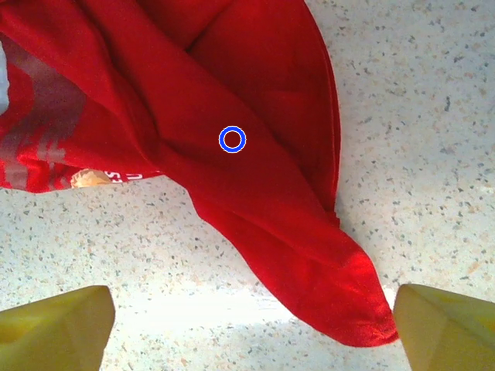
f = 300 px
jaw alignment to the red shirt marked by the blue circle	Left: 1.0 cm; up: 2.6 cm.
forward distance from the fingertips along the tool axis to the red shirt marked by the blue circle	8.3 cm.
